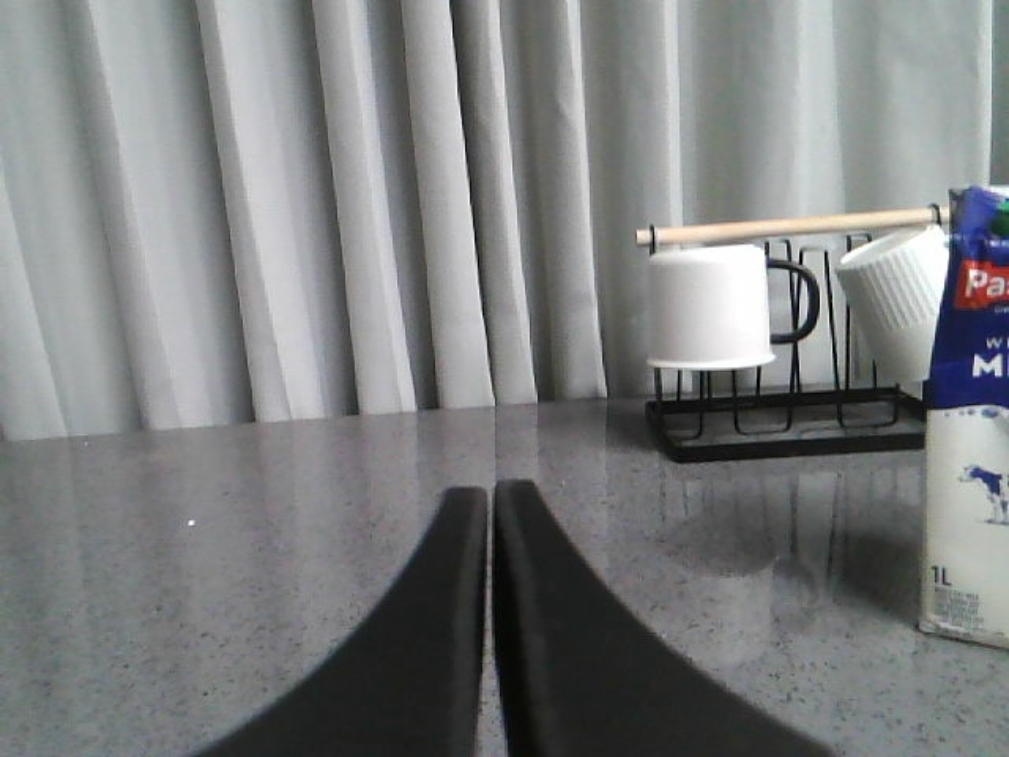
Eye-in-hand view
The real width of the cup at (710, 308) is roughly 8.9 centimeters.
Judging from the image, the cup at (710, 308) is about 12.5 centimeters long.
